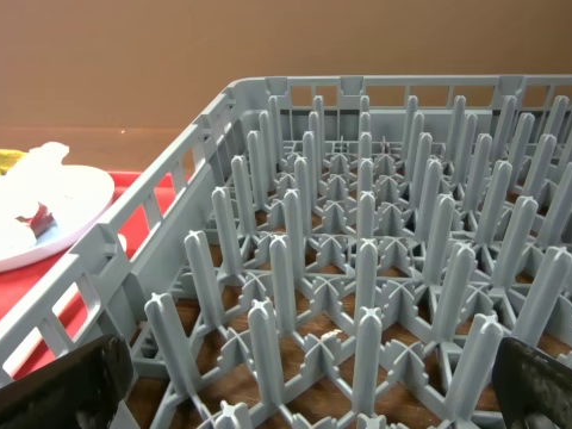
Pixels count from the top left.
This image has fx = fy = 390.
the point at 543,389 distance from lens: 7.2cm.
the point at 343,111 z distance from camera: 48.3cm.
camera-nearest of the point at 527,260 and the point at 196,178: The point at 527,260.
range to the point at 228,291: 31.2cm.
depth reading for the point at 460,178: 41.1cm.
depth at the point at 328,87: 48.5cm.
